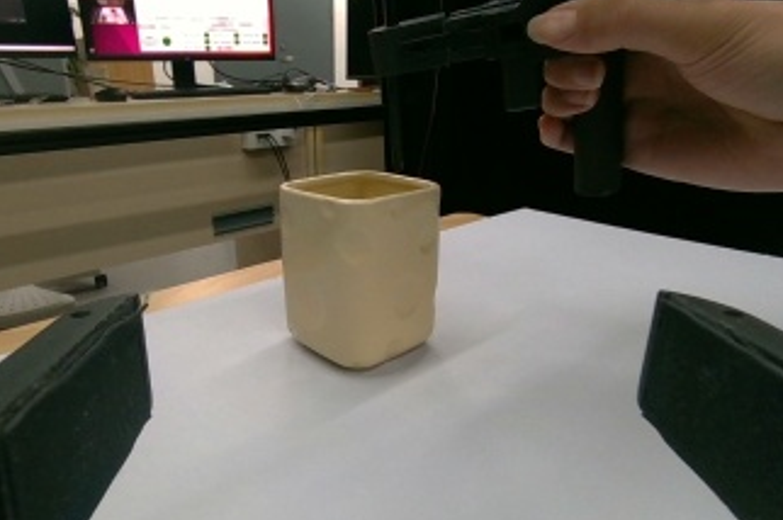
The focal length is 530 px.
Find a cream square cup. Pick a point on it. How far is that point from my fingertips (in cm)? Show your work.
Where the fingertips would meet: pixel (381, 317), depth: about 11.4 cm
Cream square cup: pixel (361, 268), depth: about 29.7 cm
Ahead = object depth - fingertip depth = 29.7 - 11.4 = 18.3 cm
Right of the fingertips: about 0.4 cm
Down from the fingertips: about -1.5 cm
Distance = sqrt(ahead^2 + right^2 + down^2) = sqrt(18.3^2 + 0.4^2 + (-1.5)^2) = 18.4 cm
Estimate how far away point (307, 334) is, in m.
0.341
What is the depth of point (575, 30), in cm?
22.0
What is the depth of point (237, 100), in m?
1.378
